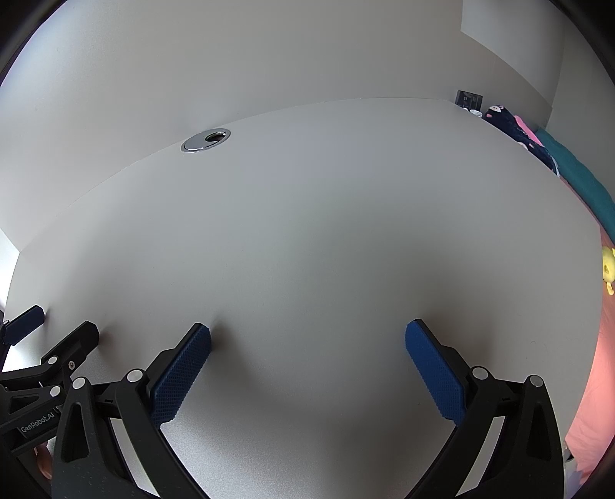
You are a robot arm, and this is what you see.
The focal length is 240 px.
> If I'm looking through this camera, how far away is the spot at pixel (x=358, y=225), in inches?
6.0 inches
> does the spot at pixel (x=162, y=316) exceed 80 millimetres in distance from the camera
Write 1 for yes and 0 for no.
1
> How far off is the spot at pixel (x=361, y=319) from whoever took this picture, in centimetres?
11.3 centimetres
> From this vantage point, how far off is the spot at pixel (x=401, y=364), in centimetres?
9.8 centimetres
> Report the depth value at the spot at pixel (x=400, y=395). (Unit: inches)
3.5 inches
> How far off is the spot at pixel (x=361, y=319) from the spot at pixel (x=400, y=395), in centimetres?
4.4 centimetres
